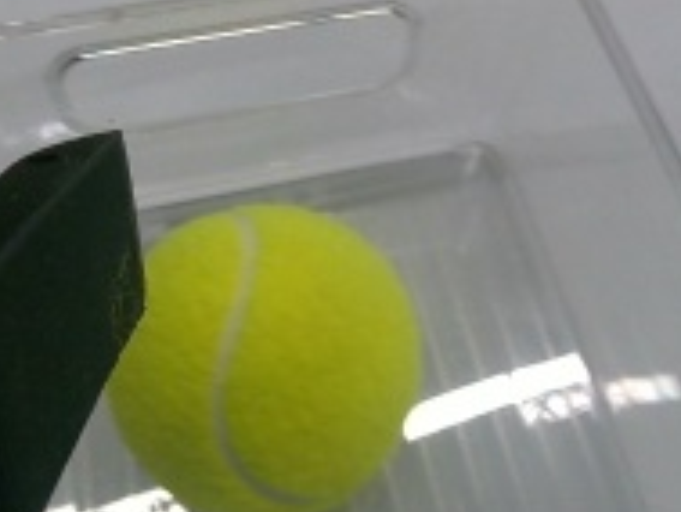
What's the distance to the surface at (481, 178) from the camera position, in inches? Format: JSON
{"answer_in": 9.3}

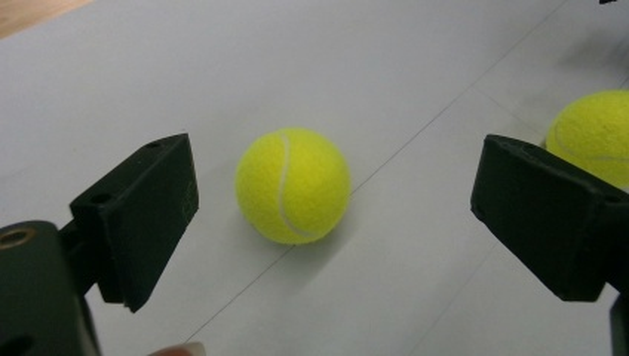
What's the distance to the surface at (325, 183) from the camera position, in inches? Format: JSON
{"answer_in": 6.5}

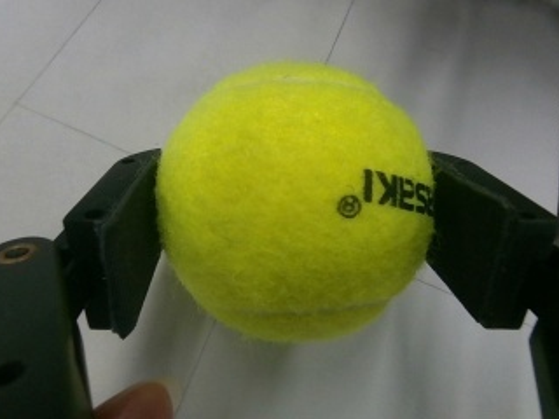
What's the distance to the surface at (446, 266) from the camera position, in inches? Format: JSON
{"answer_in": 3.6}

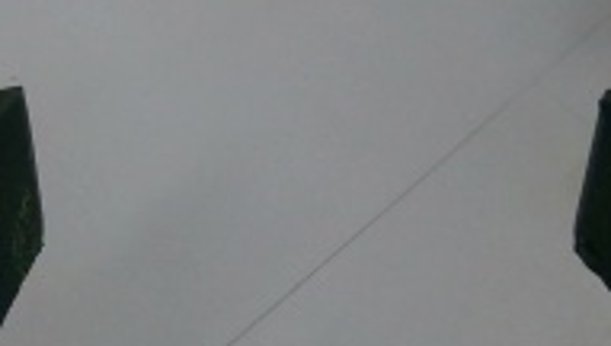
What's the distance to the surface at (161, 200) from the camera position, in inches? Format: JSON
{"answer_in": 10.0}

